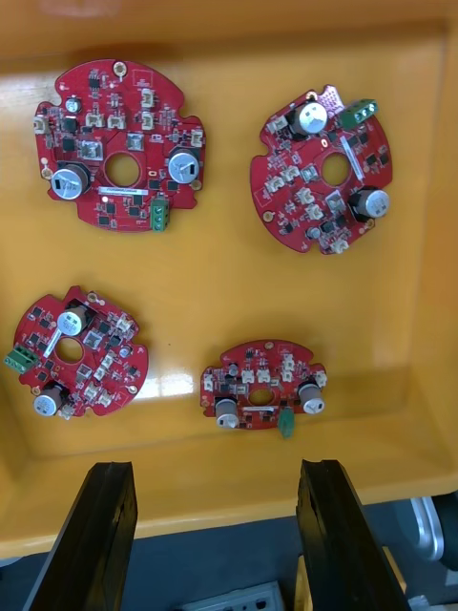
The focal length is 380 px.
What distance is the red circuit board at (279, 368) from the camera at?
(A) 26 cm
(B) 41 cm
A
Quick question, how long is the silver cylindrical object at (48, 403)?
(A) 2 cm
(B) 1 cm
A
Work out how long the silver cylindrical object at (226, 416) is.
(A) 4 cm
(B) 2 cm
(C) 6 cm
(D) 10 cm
B
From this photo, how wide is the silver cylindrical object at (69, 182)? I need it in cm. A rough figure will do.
2 cm.
